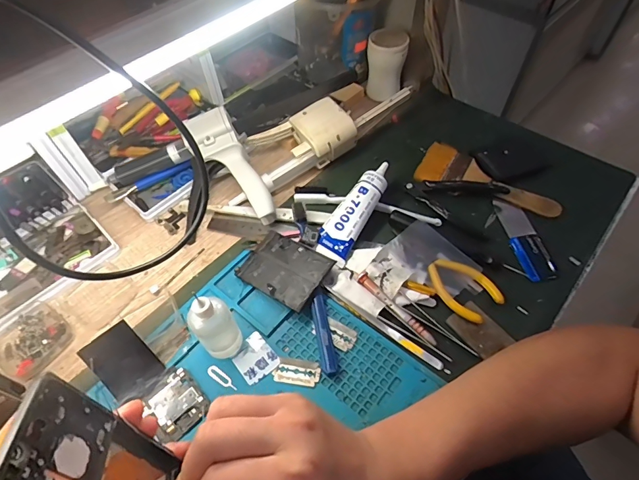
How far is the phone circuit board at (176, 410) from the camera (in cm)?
33.6
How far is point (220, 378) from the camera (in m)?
0.347
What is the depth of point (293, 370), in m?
0.347
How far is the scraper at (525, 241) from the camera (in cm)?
43.0
